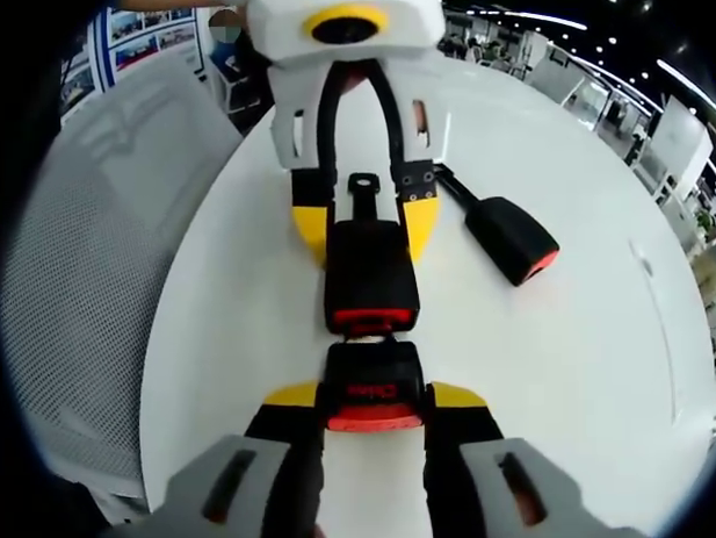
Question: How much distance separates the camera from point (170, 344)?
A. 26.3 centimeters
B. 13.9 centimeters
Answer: B

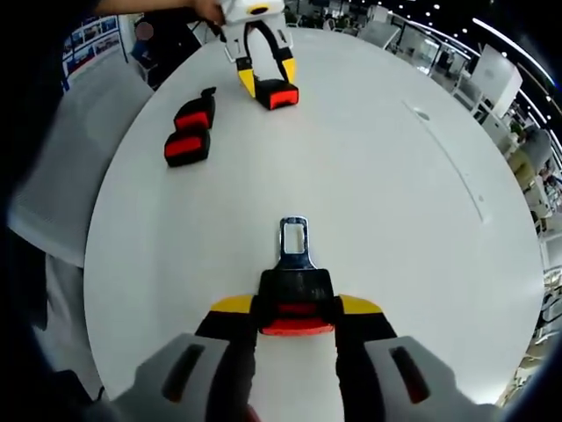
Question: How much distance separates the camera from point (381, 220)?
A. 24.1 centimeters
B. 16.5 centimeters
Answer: B

